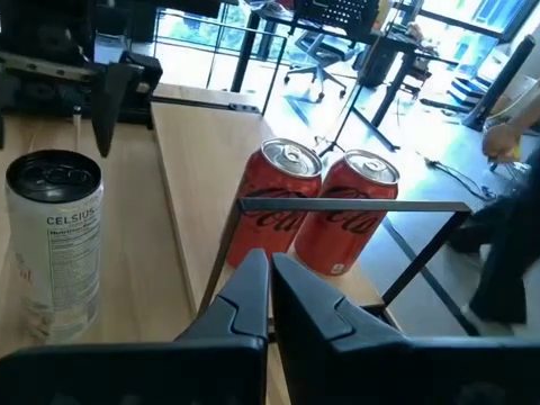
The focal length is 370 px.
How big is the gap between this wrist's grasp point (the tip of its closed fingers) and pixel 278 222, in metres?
0.195

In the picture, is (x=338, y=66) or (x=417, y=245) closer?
(x=417, y=245)

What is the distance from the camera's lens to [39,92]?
1.678ft

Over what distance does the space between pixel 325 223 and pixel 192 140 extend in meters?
0.259

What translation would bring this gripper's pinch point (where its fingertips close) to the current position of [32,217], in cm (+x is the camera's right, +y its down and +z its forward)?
(-14.1, -1.0, 9.2)

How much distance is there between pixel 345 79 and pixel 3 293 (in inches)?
146.59

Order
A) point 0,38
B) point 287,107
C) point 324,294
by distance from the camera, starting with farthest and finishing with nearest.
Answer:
point 287,107, point 0,38, point 324,294

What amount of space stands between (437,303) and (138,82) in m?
1.861

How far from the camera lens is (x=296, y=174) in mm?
279

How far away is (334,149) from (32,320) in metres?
2.729

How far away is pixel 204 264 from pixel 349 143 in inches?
110.10

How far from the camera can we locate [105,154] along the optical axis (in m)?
0.269

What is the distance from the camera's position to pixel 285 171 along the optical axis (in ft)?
0.915

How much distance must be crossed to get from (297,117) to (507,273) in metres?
1.891

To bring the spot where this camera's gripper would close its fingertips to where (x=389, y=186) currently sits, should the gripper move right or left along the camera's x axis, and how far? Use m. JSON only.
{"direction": "right", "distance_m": 0.099}

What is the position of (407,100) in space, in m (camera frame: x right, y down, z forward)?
(1.541, -1.146, 4.232)

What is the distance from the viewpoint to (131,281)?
35.6cm

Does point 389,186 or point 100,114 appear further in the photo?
point 389,186

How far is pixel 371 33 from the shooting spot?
238.1 cm

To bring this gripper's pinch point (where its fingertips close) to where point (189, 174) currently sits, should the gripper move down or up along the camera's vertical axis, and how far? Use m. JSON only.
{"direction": "up", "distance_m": 0.053}

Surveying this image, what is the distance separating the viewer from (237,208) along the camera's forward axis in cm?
22.0

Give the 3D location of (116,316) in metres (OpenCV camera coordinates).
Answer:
(-0.141, 0.105, 0.323)

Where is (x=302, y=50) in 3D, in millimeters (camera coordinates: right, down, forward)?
(301, -1460, 3526)

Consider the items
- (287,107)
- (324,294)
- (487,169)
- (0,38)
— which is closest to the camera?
(324,294)

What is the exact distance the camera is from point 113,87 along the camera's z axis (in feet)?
0.919

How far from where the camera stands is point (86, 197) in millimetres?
213

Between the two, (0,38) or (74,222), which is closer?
(74,222)
